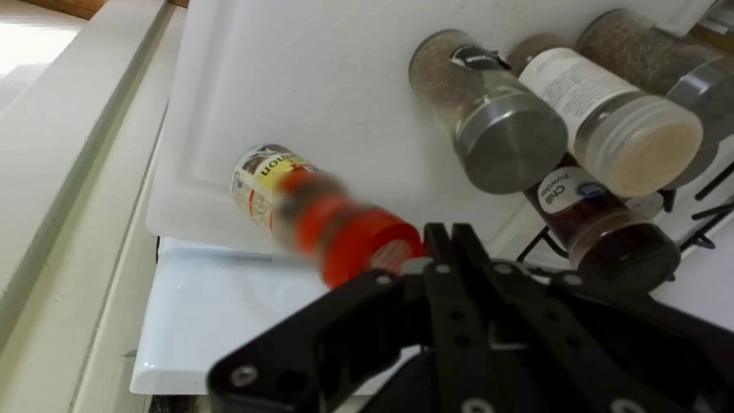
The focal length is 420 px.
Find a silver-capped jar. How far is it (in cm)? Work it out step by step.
Position in the image: (487, 115)
Opposite edges: (451, 142), (515, 77)
Span in the image = √((515 - 451)² + (142 - 77)²) = 91 px
Physical span ≈ 3.9 cm
Depth = focal length × physical span / span in the image = 420 × 3.9 / 91 = 18.0 cm
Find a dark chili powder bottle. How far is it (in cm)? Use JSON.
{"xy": [596, 223], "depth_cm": 23.3}
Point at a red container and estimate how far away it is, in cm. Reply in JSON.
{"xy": [367, 246], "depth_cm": 16.7}
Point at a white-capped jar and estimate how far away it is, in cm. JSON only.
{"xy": [625, 132], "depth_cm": 17.8}
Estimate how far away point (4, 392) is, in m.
0.296
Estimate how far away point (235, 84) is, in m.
0.230
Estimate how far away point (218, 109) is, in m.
0.237
